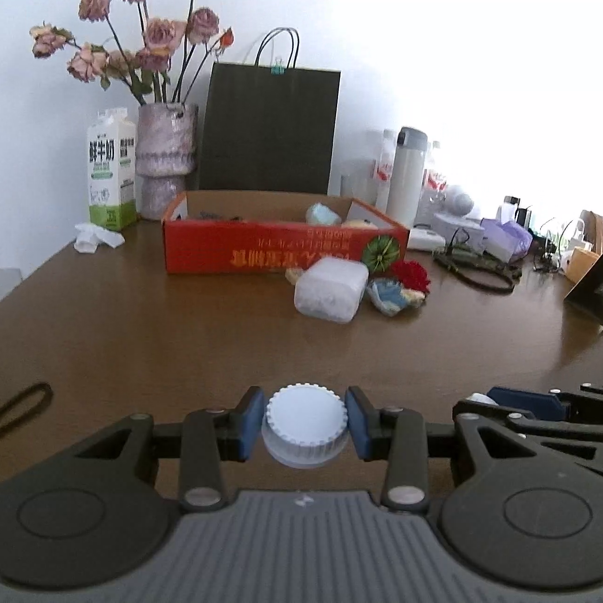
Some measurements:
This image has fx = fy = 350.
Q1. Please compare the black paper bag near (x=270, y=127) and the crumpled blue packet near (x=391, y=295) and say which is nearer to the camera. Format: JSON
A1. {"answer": "crumpled blue packet"}

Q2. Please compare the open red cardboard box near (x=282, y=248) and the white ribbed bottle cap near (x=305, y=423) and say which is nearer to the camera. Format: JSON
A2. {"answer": "white ribbed bottle cap"}

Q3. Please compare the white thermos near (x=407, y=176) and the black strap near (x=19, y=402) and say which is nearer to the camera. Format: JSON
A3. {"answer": "black strap"}

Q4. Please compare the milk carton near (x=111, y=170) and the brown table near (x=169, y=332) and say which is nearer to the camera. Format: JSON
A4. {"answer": "brown table"}

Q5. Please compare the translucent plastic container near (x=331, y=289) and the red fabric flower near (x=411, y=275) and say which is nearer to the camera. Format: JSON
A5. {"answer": "translucent plastic container"}

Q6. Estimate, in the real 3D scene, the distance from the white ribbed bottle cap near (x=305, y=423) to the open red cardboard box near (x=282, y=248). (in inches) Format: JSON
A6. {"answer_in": 13.1}

